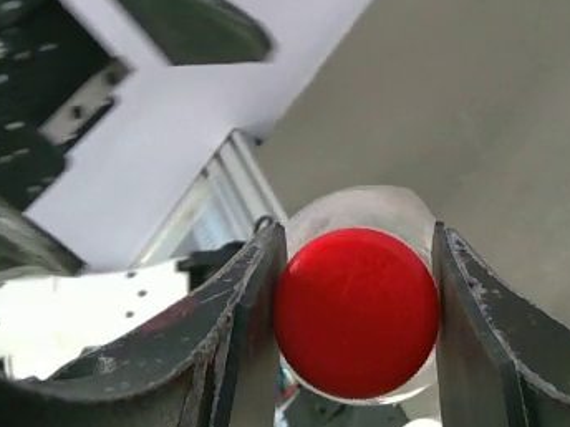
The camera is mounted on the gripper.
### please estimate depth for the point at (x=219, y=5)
Seen from the camera, the point at (x=219, y=5) lies at a depth of 22 cm.

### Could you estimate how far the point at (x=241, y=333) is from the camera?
The point at (x=241, y=333) sits 9 cm from the camera.

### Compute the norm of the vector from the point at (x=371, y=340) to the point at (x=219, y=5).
The real-world distance between the point at (x=371, y=340) and the point at (x=219, y=5) is approximately 14 cm.

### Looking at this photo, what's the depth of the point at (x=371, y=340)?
The point at (x=371, y=340) sits 12 cm from the camera.

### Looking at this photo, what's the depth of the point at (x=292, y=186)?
The point at (x=292, y=186) is at a depth of 76 cm.

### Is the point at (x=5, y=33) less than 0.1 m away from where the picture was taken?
No.

